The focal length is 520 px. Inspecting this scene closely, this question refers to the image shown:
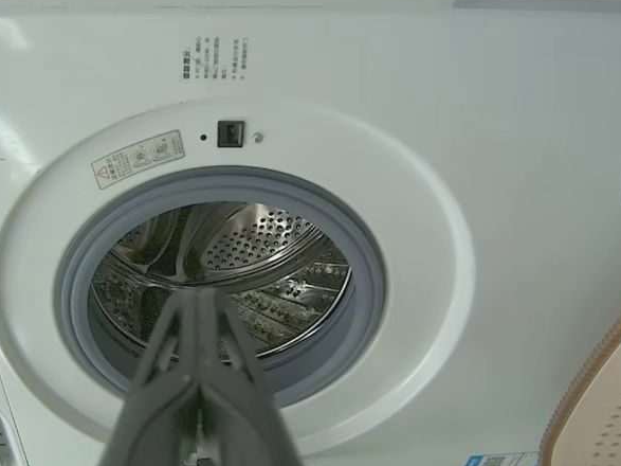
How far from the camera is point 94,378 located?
0.565 m

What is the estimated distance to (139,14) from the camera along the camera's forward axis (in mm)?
353

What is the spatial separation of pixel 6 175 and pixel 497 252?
0.445 m

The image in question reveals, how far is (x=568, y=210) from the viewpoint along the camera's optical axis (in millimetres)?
526

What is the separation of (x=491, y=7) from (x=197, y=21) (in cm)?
20.7

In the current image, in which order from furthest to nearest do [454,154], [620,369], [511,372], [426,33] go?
[511,372] > [620,369] > [454,154] > [426,33]

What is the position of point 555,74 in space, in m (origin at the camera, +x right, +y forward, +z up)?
(0.180, 0.450, 0.118)

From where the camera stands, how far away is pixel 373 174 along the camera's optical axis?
483mm

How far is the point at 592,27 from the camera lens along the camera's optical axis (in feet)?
1.430

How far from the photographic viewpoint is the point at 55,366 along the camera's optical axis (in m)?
0.534

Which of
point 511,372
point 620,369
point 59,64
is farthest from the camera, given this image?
point 511,372

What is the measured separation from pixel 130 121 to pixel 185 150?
5.2cm

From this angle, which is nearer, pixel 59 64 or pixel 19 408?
pixel 59 64

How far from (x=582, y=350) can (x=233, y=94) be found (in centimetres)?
48.7

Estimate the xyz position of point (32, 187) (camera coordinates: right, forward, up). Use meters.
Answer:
(-0.233, 0.410, 0.040)

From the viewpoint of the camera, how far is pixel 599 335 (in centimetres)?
63.2

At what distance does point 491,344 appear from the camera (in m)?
0.608

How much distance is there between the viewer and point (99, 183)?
1.416 feet

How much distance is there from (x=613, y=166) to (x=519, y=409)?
32.3 cm

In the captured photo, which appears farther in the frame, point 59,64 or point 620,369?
point 620,369

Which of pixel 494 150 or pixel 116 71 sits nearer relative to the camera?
pixel 116 71

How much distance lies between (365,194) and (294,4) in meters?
0.177

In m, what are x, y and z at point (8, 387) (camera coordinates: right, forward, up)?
(-0.333, 0.519, -0.171)
